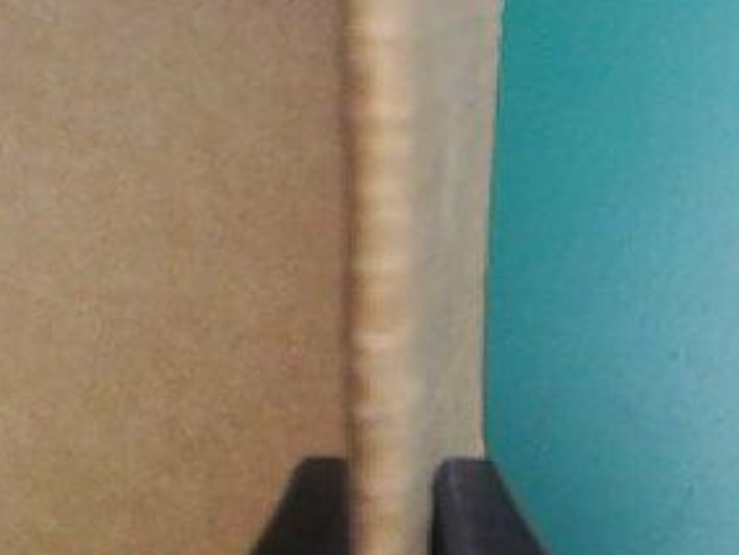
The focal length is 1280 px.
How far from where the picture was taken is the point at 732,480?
1.195 ft

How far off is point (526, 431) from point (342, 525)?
28.6 cm

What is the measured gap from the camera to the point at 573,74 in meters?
0.426

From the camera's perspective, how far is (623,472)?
1.221 ft

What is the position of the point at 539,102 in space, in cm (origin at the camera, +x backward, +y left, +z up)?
(-42.5, -5.7, 5.8)

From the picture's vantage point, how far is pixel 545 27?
435 mm

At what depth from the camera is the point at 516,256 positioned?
0.406 m

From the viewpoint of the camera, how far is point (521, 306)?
15.70 inches

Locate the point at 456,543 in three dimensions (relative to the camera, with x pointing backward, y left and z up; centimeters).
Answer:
(-10.1, -0.7, -2.1)

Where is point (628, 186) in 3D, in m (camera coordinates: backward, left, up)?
(-0.405, -0.082, 0.029)

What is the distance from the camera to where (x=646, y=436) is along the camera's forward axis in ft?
1.228

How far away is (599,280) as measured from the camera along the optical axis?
0.396 metres

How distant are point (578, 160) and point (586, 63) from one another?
0.119ft

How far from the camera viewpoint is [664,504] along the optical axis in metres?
0.366

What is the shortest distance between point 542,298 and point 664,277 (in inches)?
1.48
